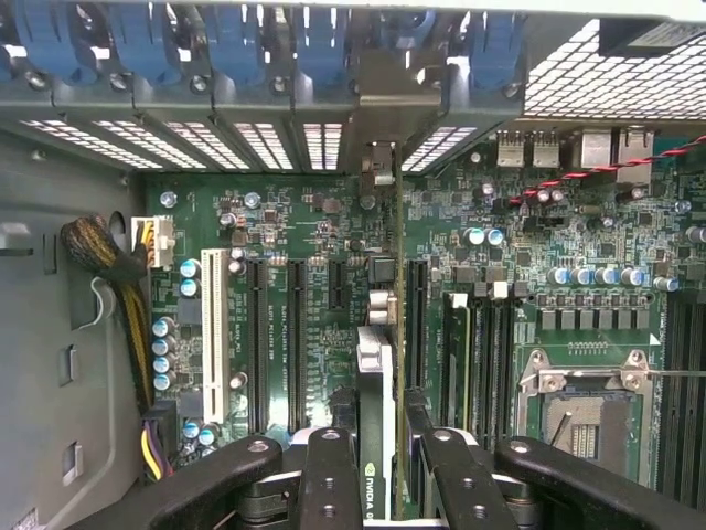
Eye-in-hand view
Give the depth of the open processor socket near x=586, y=410 relative to the camera. Round it. Answer in a sentence.
The image puts the open processor socket near x=586, y=410 at a depth of 24 cm.
If I'm looking through this camera, how far away is point x=494, y=89? Round it. Answer in a sentence.
Along the camera's viewing axis, point x=494, y=89 is 12 cm out.
Let me know whether the green motherboard near x=299, y=232 is farther from the camera than 10 cm. (yes/no)
Yes
The gpu near x=376, y=381: more than 10 cm from the lens or not? (yes/no)
Yes
Depth estimate for point x=584, y=432, please. Round it. Answer in a sentence.
Judging by eye, point x=584, y=432 is 24 cm from the camera.
Say how much deeper point x=698, y=200 sits than point x=477, y=140. Round it. Answer in a sentence.
Behind point x=477, y=140, at a greater camera distance, sits point x=698, y=200, by 8 cm.
Where along the depth axis is point x=298, y=225, counting from the camera? Round it. Answer in a sentence.
The distance between the lens and point x=298, y=225 is 22 cm.
What is the distance between the camera and point x=688, y=345? Round it. Answer in a sentence.
Point x=688, y=345 lies at roughly 24 cm from the camera.
